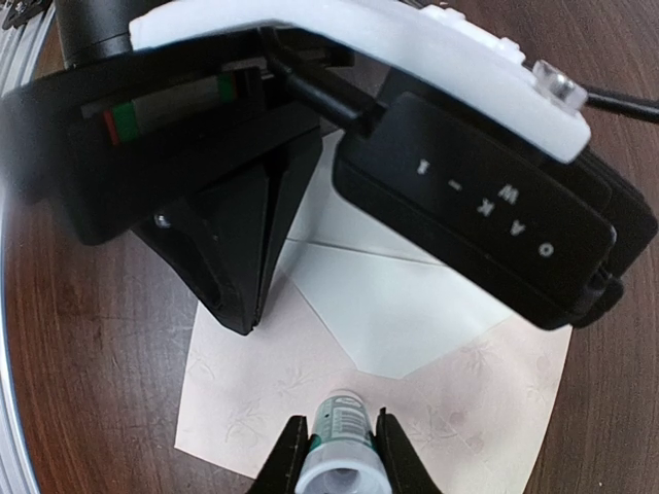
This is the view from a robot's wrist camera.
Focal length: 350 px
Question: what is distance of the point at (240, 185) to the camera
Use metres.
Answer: 0.074 m, roughly.

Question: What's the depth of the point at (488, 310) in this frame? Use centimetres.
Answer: 12.8 cm from the camera.

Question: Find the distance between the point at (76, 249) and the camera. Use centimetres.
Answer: Roughly 15.0 cm.

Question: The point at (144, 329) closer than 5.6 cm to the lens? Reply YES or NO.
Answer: NO.

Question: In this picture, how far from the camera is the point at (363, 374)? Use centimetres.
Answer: It's 12.9 cm away.

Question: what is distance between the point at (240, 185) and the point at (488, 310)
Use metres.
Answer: That's roughly 0.105 m.

